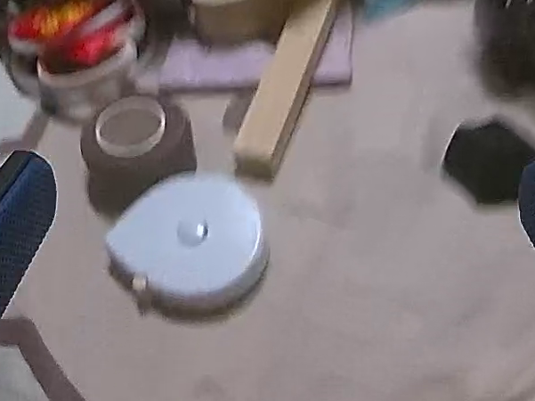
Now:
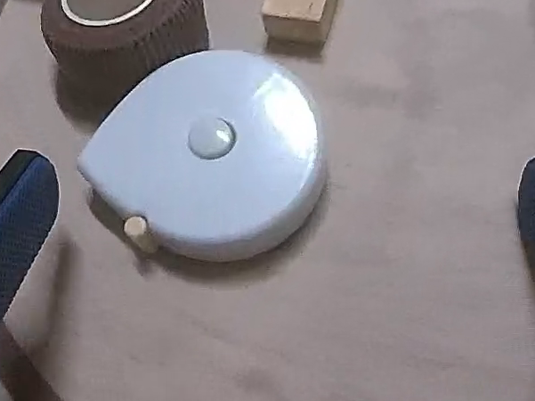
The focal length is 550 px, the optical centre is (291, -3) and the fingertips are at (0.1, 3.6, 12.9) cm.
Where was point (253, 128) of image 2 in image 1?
[220, 225]
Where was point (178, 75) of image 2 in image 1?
[173, 188]
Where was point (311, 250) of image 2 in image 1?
[253, 309]
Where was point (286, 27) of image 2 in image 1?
[249, 159]
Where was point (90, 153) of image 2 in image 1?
[111, 237]
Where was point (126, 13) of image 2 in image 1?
[140, 144]
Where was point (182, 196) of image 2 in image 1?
[170, 265]
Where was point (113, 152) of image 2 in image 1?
[126, 236]
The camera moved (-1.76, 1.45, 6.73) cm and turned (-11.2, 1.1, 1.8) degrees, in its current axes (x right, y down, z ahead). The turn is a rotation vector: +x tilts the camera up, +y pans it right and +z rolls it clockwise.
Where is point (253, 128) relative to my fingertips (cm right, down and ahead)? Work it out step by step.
Same point in image 1: (220, 225)
Lens distortion: too large to triangulate
Estimated depth ~ 11.9 cm
Right of the camera = (x - centre x) * depth / focal length = (253 - 291) * 11.9 / 550 = -0.8 cm
Down from the camera = (y - centre y) * depth / focal length = (128 - (-3)) * 11.9 / 550 = 2.8 cm
Offset = (right, down, depth) - fingertips = (-0.8, 2.8, 11.9) - (0.1, 3.6, 12.9) = (-0.9, -0.8, -1.0) cm
If I closed now, would that point be between the fingertips? yes
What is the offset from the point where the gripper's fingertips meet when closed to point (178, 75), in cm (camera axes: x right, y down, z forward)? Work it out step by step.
Same point in image 1: (173, 188)
Lens distortion: too large to triangulate
Estimated depth ~ 13.1 cm
Right of the camera = (x - centre x) * depth / focal length = (178 - 291) * 13.1 / 550 = -2.7 cm
Down from the camera = (y - centre y) * depth / focal length = (75 - (-3)) * 13.1 / 550 = 1.9 cm
Offset = (right, down, depth) - fingertips = (-2.7, 1.9, 13.1) - (0.1, 3.6, 12.9) = (-2.8, -1.7, 0.2) cm
If I closed now, would that point be between the fingertips? maybe
